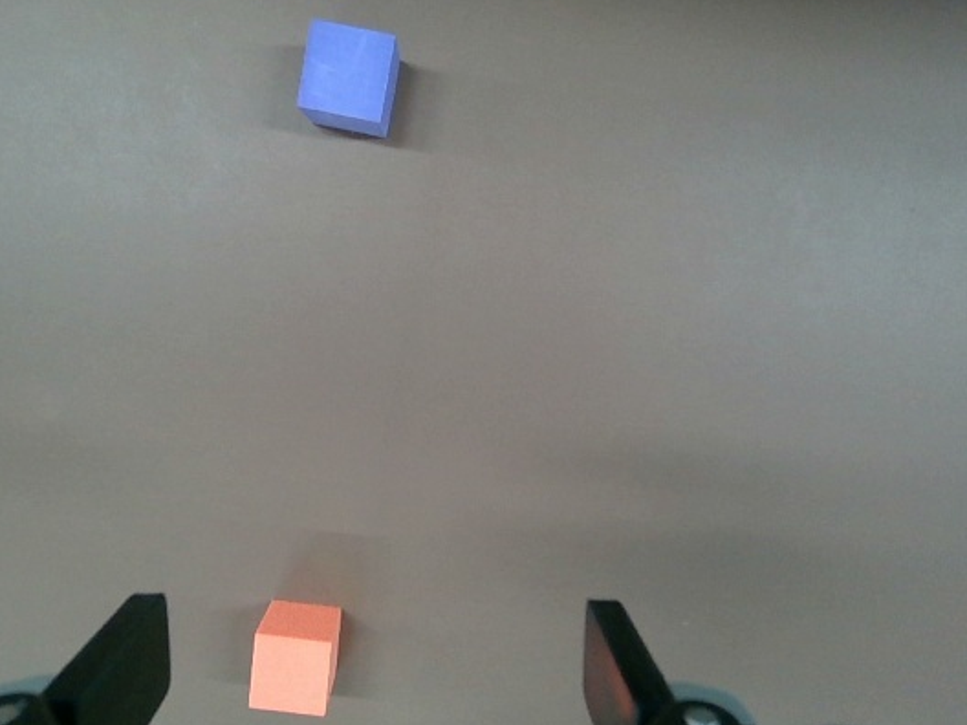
Question: Can I get the width of the orange block @ (297, 639)? Give it in millimeters. A rough figure will do. Leave out the unit.
Answer: 66

Question: the depth at the orange block @ (297, 639)? Give it in millimeters. A rough figure will do. Leave out the unit.
Answer: 551

Question: The orange block @ (297, 639) is how far from the blue block @ (348, 63)? Give it in millimeters. A rough figure will do. Leave out the unit.
Answer: 432

Question: Can you tell how far the blue block @ (348, 63) is from the camera? Give it in millimeters. A rough figure will do. Leave out the unit.
Answer: 491

